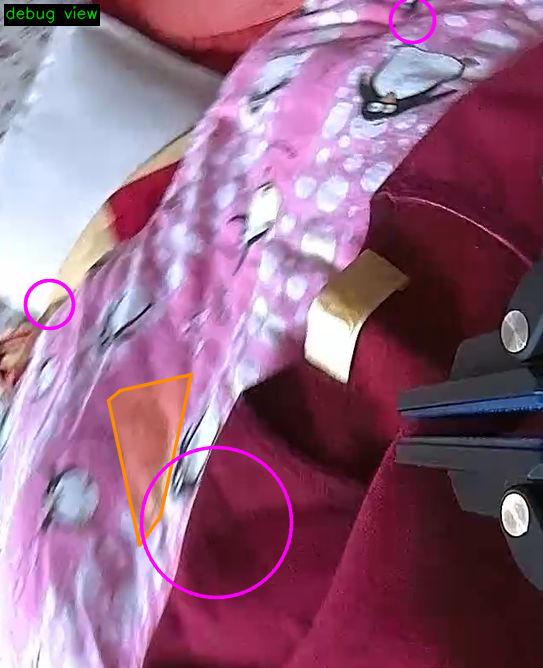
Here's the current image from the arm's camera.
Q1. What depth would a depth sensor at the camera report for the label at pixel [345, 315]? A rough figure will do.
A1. 15 centimeters

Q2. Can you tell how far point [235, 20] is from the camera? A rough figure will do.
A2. 57 centimeters

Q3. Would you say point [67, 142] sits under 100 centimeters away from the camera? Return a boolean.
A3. true

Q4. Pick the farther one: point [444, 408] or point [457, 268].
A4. point [457, 268]

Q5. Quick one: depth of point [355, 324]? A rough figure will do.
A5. 15 centimeters

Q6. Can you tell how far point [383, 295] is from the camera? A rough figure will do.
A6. 16 centimeters

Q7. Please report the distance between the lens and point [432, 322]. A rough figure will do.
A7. 15 centimeters

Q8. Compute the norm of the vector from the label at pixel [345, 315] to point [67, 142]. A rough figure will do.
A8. 54 centimeters

